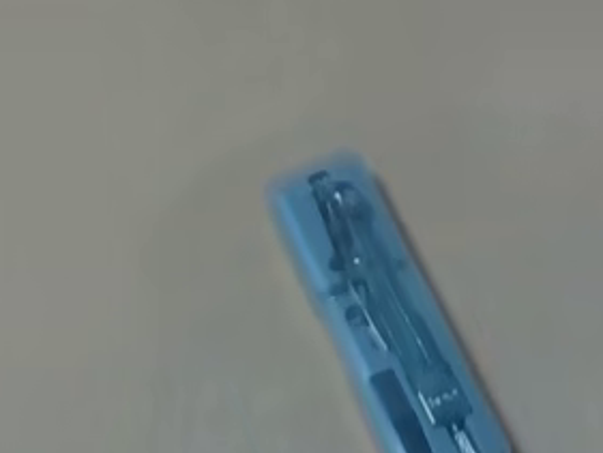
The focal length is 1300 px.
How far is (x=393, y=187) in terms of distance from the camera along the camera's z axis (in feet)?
1.469

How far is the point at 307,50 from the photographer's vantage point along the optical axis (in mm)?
482

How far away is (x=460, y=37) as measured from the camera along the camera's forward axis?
0.475 m

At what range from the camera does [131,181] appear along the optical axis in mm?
464

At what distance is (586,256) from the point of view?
42.4 cm

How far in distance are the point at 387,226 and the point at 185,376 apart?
0.271 feet

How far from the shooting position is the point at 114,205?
0.460 m

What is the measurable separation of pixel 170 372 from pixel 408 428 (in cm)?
8.3

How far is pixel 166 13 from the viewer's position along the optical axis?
19.65 inches

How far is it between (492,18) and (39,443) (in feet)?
0.717

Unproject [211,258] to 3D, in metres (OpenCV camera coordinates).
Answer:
(-0.031, 0.011, 0.444)

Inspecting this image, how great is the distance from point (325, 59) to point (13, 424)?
17.0 centimetres

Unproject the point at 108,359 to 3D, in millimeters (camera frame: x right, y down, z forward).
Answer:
(-63, 44, 430)

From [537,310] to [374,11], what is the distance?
5.33 inches

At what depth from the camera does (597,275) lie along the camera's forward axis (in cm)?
42.0

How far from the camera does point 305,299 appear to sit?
43.0 centimetres

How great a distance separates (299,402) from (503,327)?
70 mm

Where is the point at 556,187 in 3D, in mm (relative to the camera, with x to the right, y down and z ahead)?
(86, -13, 439)
